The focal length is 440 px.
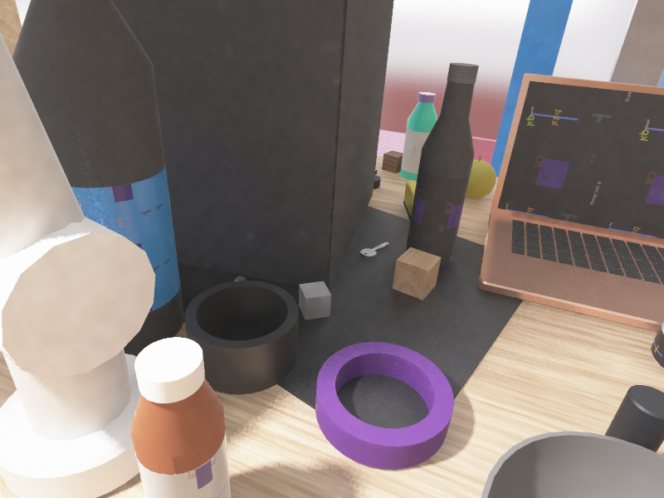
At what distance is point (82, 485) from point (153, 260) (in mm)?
164

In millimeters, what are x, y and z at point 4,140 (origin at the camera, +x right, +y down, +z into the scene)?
(-139, -46, 189)

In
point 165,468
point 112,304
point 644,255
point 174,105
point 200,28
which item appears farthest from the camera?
point 644,255

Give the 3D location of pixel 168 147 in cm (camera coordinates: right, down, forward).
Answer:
(-16.8, -10.5, 45.8)

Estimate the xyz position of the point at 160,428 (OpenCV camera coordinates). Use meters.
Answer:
(-0.079, 0.083, 0.205)

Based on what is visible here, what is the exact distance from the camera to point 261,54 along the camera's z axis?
0.392 meters

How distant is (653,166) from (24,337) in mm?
707

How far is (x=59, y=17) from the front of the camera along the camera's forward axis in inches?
10.79

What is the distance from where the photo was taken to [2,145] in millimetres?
189

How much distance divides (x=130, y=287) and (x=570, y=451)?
0.935 feet

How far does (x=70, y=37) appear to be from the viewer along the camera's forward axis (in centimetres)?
27.6

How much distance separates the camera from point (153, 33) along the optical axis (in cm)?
40.7

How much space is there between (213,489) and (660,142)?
2.160ft

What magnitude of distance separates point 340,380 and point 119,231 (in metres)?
0.208

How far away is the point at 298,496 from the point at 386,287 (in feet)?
0.856

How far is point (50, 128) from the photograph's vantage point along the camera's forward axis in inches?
11.53

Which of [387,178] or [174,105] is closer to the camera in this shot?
[174,105]

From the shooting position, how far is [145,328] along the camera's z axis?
382 millimetres

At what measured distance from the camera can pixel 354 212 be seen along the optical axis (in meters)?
0.590

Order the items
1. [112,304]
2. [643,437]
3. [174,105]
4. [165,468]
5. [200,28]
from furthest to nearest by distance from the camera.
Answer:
[174,105]
[200,28]
[643,437]
[112,304]
[165,468]

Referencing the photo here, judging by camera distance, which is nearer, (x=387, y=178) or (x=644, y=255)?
(x=644, y=255)

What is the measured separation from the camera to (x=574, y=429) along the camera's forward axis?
0.349 metres

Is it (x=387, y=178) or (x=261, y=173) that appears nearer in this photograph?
(x=261, y=173)
